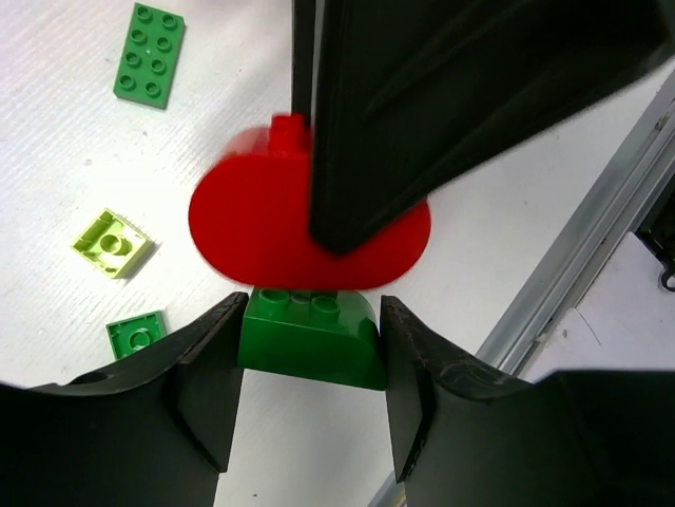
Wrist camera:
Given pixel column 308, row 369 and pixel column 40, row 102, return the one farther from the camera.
Pixel column 40, row 102
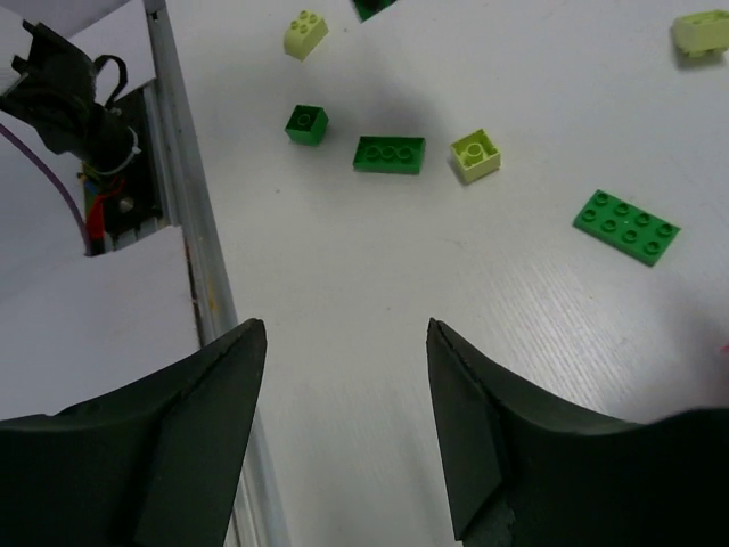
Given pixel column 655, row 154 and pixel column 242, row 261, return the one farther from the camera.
Pixel column 242, row 261
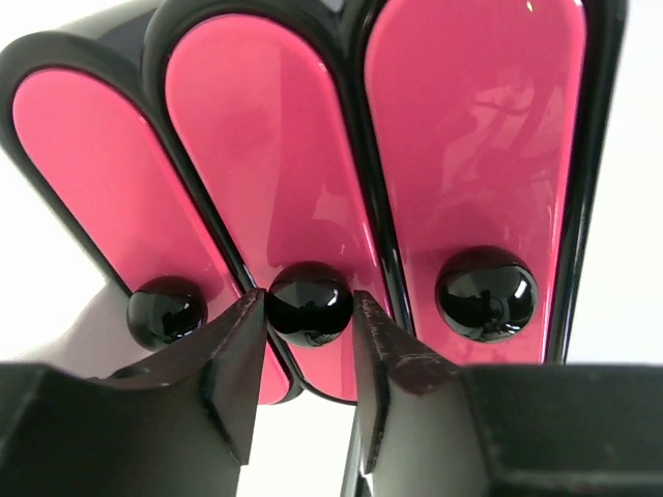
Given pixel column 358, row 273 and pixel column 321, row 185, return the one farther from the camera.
Pixel column 358, row 273
